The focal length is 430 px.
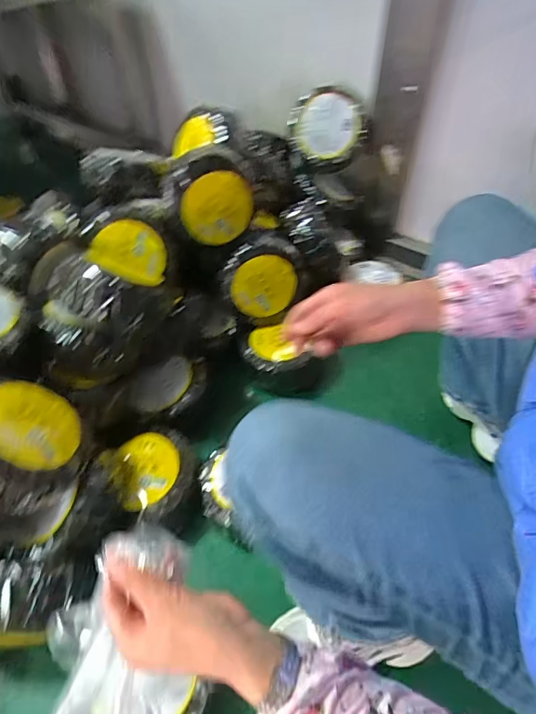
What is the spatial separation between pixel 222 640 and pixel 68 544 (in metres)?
0.44

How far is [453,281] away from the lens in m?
0.46

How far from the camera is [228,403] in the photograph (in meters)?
1.03

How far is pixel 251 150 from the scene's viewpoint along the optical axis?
3.582 feet

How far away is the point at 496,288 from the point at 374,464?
9.11 inches

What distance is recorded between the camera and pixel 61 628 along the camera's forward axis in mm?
491

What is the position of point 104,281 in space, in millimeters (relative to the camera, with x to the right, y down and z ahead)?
(-273, -127, 715)

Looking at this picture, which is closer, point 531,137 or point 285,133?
point 285,133

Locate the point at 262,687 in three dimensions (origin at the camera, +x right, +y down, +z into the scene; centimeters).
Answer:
(-0.4, 24.2, 31.3)

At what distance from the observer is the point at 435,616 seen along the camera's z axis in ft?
1.24

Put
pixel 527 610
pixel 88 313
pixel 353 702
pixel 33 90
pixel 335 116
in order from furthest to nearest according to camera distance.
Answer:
pixel 33 90 → pixel 335 116 → pixel 88 313 → pixel 353 702 → pixel 527 610

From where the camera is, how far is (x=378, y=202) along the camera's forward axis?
4.286 feet

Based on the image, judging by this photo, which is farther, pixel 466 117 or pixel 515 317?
pixel 466 117

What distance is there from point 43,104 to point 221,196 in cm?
159.4

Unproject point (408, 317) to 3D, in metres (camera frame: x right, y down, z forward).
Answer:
(0.157, -0.045, 0.480)

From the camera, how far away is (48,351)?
732 millimetres

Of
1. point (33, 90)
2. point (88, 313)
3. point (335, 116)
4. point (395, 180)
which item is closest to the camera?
point (88, 313)

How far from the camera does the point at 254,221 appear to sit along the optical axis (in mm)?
1003

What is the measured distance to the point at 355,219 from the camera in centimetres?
131.9

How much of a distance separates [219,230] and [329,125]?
456 millimetres

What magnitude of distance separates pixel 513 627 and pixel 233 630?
247mm

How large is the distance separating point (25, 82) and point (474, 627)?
7.764ft

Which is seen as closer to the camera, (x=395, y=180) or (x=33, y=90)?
(x=395, y=180)
